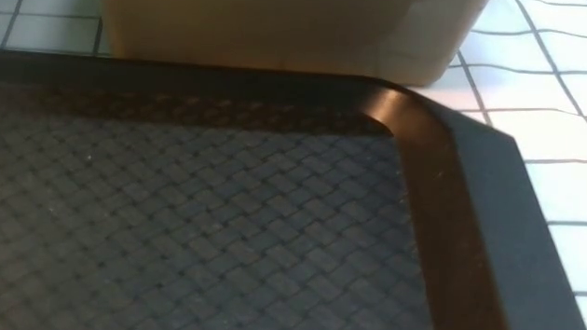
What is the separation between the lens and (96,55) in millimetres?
436

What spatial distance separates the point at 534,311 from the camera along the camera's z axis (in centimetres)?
29.8

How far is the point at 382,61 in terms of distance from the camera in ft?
1.434

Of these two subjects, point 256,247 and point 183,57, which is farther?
point 183,57

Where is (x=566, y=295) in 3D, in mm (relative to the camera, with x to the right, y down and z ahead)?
(93, 45, 303)

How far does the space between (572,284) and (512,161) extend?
5.5 cm

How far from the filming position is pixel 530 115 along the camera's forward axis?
0.439m

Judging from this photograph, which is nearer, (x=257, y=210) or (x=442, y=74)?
(x=257, y=210)

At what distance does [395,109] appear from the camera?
1.349 ft

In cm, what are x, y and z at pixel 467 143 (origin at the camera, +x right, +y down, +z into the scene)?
(7.3, -0.9, 37.1)

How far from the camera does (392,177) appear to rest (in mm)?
378

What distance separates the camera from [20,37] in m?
0.443

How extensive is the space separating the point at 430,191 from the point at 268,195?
2.66 inches

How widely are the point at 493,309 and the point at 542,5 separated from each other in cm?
29.0

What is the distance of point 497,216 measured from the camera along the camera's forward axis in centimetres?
33.6

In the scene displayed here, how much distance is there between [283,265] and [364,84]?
0.410ft

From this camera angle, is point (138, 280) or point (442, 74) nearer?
point (138, 280)

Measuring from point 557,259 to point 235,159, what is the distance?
0.138 meters

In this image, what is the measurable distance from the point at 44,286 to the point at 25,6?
221mm

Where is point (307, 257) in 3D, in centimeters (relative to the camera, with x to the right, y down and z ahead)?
(0.6, 3.6, 33.1)

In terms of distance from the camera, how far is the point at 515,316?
0.292 meters
